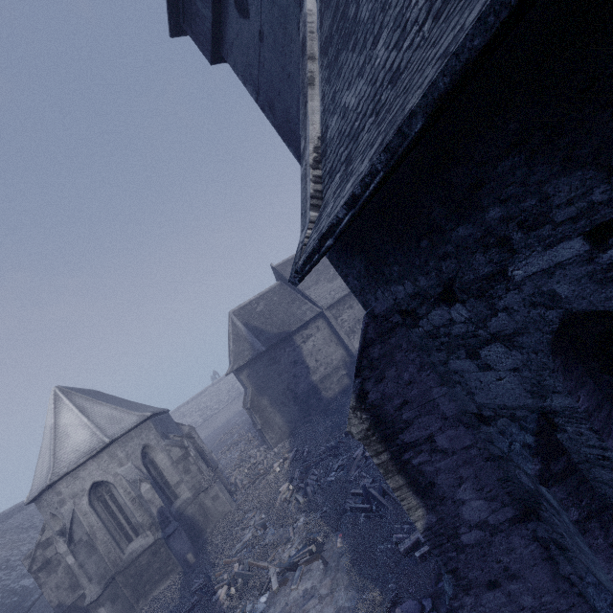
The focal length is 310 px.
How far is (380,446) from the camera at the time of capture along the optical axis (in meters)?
4.30

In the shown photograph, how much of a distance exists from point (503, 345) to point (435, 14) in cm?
271

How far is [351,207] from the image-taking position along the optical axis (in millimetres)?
2576

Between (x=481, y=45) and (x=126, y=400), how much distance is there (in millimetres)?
29103

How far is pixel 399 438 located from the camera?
4211 millimetres

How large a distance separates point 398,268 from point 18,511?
44.2m

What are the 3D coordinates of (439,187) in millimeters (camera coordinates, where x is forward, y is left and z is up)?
(2602, -1126, 1012)

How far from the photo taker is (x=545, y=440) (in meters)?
2.99

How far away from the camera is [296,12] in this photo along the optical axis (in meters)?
5.70

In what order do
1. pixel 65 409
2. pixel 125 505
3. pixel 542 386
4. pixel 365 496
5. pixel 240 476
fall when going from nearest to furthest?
pixel 542 386, pixel 365 496, pixel 125 505, pixel 65 409, pixel 240 476

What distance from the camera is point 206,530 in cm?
1716

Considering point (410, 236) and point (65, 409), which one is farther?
point (65, 409)

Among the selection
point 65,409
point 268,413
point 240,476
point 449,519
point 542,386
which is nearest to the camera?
point 542,386

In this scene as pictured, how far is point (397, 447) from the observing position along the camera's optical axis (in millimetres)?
4234

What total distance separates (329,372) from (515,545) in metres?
22.0

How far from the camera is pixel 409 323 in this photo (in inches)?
151

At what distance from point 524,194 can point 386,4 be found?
2.27 meters

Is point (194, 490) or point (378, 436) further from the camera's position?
point (194, 490)

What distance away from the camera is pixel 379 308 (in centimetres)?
404

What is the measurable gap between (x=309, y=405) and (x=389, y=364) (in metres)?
21.7

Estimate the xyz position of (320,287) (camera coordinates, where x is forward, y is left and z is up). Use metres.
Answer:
(28.22, -1.28, 1.72)

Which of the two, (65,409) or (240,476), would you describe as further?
(240,476)

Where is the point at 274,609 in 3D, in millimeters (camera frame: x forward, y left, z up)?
(9445, 989, -9342)
